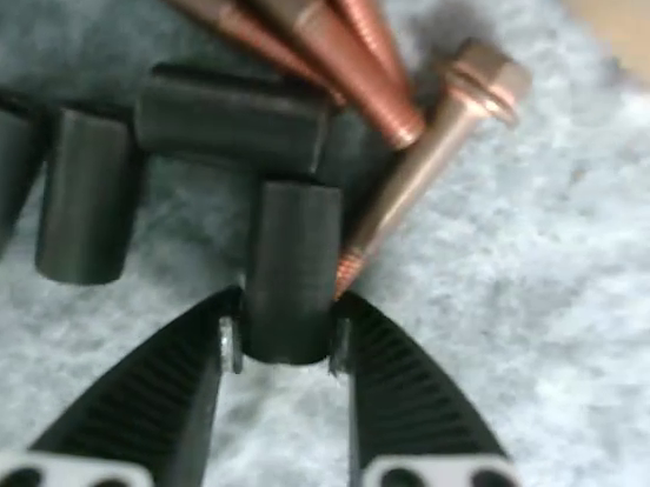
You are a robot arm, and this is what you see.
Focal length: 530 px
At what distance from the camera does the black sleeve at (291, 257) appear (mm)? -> 96mm
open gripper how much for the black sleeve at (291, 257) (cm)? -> 1.6cm
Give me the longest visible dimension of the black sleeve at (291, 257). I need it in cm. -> 3.4cm
